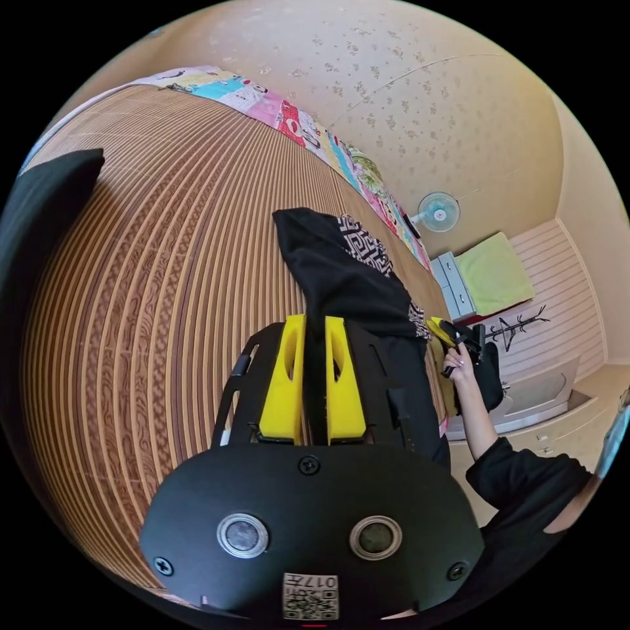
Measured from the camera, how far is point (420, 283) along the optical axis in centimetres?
91.1

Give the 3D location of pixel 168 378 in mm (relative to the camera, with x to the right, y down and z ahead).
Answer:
(-123, 45, 119)

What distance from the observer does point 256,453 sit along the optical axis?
4.8 centimetres

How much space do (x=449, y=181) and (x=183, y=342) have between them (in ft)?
7.200

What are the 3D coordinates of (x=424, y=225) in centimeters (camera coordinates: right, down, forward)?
(100.3, -91.6, 142.9)

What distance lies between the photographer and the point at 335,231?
0.323m

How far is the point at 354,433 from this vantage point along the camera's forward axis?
0.201ft

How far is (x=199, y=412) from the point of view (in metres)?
0.128

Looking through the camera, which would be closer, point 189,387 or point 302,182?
point 189,387

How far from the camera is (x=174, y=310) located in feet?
0.453

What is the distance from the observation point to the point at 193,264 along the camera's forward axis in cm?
16.1

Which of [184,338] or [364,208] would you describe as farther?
[364,208]

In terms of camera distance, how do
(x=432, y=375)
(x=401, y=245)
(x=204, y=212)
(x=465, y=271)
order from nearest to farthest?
(x=204, y=212) → (x=432, y=375) → (x=401, y=245) → (x=465, y=271)

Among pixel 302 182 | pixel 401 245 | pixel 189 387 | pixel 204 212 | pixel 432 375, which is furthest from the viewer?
pixel 401 245

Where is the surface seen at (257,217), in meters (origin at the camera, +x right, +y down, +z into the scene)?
(-0.090, -0.157, 0.242)

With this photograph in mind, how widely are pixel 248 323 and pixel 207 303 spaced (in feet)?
0.155

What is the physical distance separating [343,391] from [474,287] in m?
2.851

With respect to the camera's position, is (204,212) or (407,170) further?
(407,170)

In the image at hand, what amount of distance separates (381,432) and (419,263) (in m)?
1.309

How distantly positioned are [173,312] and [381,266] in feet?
1.358

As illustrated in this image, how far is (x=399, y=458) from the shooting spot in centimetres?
4.7

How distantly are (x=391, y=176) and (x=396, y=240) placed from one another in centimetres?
96.9

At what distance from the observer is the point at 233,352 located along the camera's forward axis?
0.167m
